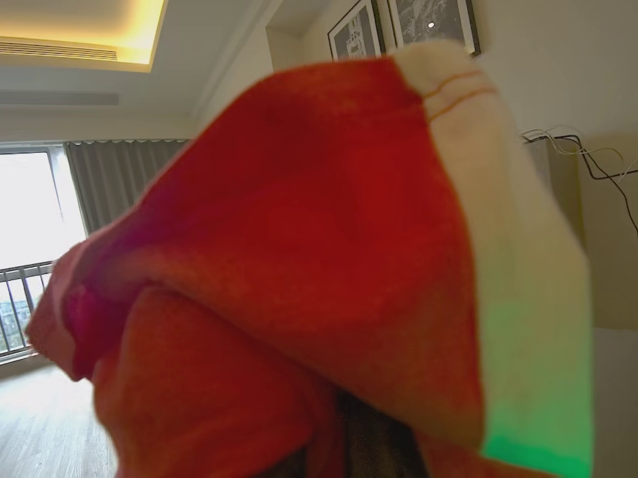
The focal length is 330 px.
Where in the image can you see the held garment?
(312,252)

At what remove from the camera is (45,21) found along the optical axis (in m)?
2.159

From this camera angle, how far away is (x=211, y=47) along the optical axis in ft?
8.061

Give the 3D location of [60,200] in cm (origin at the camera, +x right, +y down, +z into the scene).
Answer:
(-233.4, -34.6, 294.5)

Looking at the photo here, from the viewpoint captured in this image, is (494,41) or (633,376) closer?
(633,376)

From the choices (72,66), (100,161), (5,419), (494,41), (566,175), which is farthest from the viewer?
(100,161)

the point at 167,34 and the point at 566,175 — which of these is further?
the point at 167,34

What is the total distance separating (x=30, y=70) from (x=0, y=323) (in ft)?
6.680

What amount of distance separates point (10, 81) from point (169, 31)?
4.251 ft

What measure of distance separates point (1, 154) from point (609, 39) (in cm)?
402.6

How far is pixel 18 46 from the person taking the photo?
87.01 inches

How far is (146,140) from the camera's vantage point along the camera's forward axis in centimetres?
316.3

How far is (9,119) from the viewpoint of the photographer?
102.91 inches

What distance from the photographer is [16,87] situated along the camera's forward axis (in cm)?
243.4

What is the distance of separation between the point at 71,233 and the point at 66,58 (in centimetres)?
147.5

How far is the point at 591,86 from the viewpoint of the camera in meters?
1.011

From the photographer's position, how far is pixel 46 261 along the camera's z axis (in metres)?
2.872

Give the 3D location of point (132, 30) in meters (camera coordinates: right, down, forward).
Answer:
(-1.385, -1.554, 2.396)
